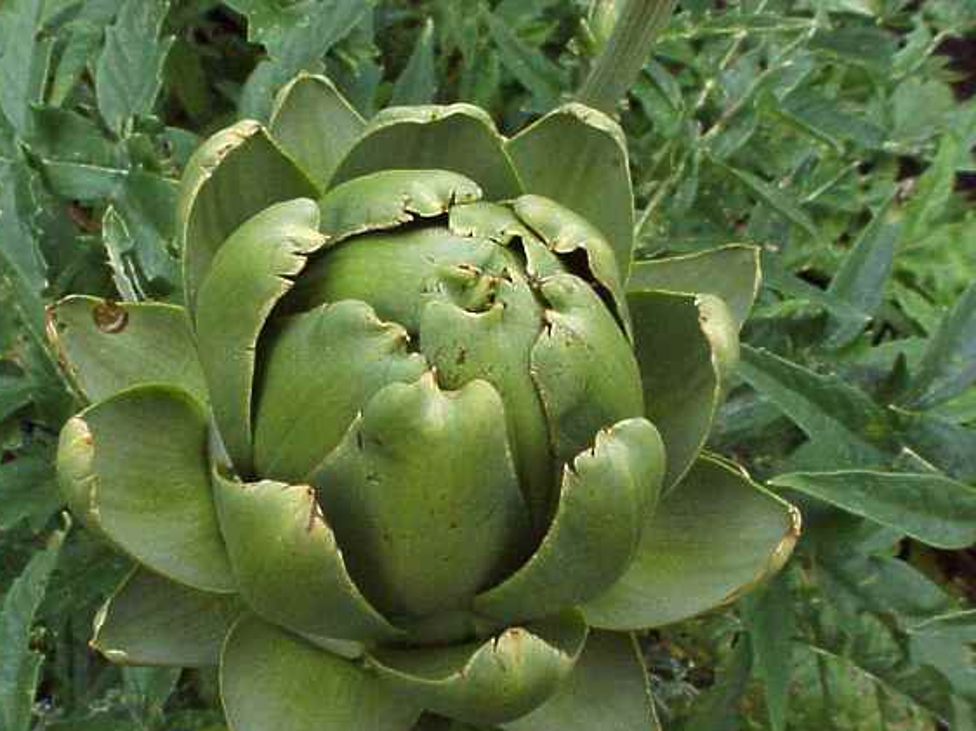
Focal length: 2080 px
distance the artichoke at <414, 436> to the serrated leaf at <14, 650> ... 5.4 inches
distance the surface at <589, 268> to the surface at <468, 275> ... 1.0 inches
distance the surface at <183, 323> to the surface at <183, 478> ... 1.3 inches
depth offset the serrated leaf at <14, 650> relative to the surface at <589, 268> ... 2.8 inches
sensor-to-artichoke at <414, 436> distance ... 14.2 inches
range to the surface at <183, 478> ... 15.8 inches
depth at the surface at <468, 275> ... 14.8 inches
